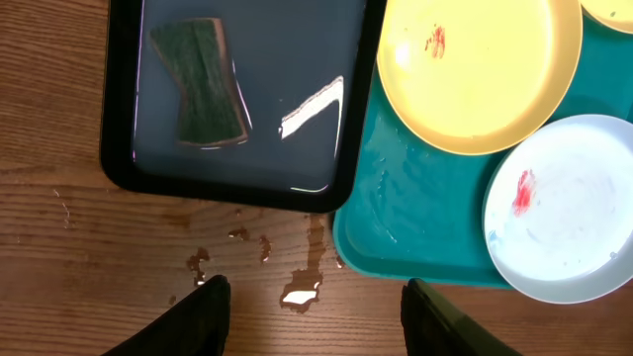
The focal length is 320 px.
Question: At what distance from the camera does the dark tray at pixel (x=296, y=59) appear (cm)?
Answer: 26.5cm.

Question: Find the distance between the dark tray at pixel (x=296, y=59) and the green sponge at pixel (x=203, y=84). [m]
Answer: 0.078m.

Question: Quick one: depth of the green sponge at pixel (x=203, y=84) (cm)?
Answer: 23.6cm.

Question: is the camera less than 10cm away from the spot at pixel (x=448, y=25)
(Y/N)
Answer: N.

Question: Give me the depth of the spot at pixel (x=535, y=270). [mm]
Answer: 336mm.

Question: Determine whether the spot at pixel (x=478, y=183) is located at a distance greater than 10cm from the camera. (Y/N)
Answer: Y.

